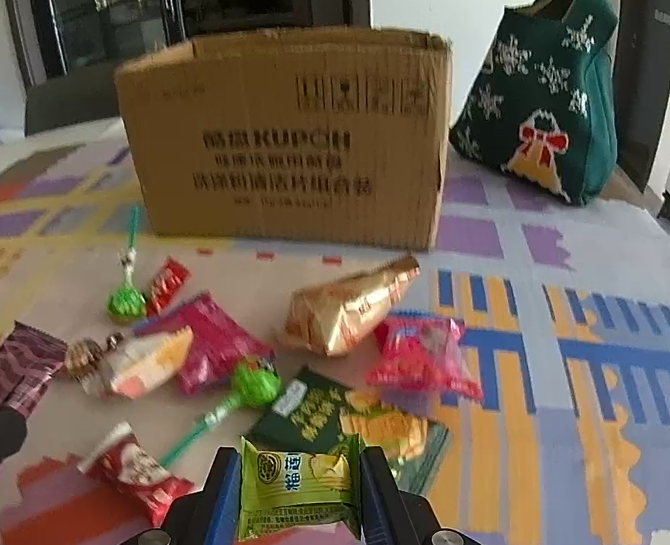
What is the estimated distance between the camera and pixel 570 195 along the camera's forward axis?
1.259 feet

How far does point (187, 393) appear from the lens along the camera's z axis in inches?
8.60

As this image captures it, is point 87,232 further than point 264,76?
Yes

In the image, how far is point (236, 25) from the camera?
316.0 centimetres

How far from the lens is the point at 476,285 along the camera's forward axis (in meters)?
0.30

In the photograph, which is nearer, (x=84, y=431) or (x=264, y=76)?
(x=84, y=431)

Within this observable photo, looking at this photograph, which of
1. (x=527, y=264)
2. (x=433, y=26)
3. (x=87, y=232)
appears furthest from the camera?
(x=433, y=26)

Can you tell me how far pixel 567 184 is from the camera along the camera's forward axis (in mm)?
378

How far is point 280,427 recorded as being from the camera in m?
0.19

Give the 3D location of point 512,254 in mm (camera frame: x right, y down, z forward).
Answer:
(143, -18, 329)

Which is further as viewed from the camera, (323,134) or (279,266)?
(279,266)

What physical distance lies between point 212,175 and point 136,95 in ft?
0.28

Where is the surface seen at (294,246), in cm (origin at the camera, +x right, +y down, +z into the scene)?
(-3.1, -2.0, 33.4)

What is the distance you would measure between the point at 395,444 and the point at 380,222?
0.17 metres

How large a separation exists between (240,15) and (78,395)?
3.83 meters

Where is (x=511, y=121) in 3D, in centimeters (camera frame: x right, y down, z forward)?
(17.7, -15.6, 39.2)

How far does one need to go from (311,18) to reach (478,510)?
68.79 inches

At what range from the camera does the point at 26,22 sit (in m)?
1.38

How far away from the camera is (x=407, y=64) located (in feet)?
0.78

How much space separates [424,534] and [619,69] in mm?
3816

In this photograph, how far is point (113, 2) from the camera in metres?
1.40

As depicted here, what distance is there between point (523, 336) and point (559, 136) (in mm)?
228

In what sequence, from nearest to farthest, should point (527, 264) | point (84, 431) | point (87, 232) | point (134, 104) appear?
point (84, 431), point (134, 104), point (527, 264), point (87, 232)
